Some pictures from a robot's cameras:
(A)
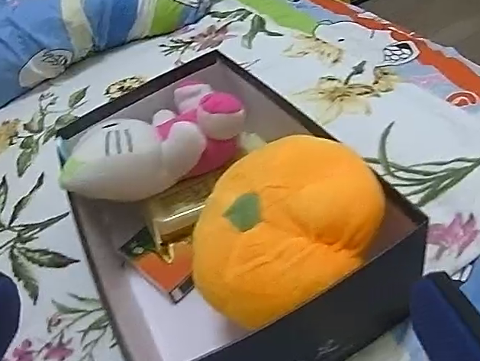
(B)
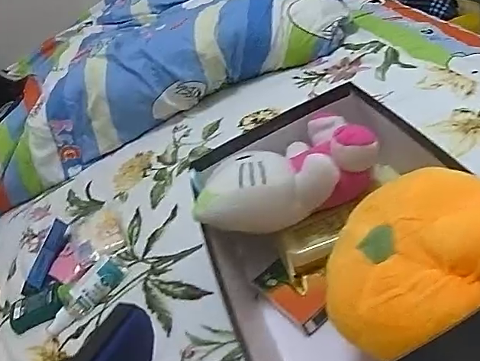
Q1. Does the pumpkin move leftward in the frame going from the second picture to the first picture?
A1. yes

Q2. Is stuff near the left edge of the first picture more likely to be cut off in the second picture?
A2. no

